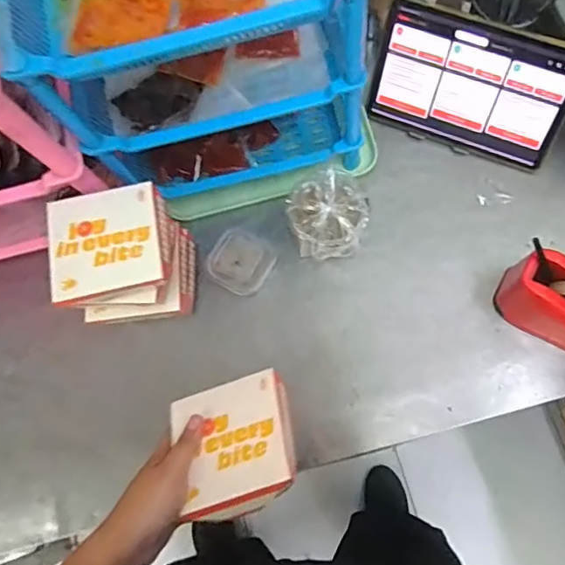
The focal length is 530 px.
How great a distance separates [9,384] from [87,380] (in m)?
0.095

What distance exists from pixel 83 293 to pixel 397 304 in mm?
368

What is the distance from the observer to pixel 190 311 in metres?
0.711

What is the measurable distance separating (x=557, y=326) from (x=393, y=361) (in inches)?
7.87

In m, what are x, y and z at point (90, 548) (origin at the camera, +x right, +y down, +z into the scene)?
(-0.149, 0.209, 0.454)

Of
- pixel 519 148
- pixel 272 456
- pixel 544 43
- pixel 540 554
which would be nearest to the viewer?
pixel 272 456

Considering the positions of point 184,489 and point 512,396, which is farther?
point 512,396

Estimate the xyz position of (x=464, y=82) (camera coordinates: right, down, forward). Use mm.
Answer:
(239, -262, 663)

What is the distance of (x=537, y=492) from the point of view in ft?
4.193

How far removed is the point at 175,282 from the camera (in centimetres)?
62.9

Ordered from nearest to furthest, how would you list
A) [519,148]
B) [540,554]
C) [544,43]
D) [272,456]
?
[272,456] < [544,43] < [519,148] < [540,554]

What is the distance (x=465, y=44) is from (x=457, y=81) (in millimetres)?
47

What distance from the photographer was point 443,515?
4.290 ft

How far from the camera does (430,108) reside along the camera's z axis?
0.703 m

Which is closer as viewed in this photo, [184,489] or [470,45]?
[184,489]

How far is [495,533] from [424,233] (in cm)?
95.6

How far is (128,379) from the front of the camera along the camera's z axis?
27.52 inches

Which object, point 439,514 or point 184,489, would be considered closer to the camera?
point 184,489

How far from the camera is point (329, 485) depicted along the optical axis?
4.339ft

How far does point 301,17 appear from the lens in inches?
16.97

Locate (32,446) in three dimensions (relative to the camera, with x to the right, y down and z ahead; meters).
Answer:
(-0.302, 0.199, 0.703)

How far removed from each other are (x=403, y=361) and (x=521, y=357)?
5.82 inches

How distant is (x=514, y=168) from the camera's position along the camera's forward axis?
701 mm
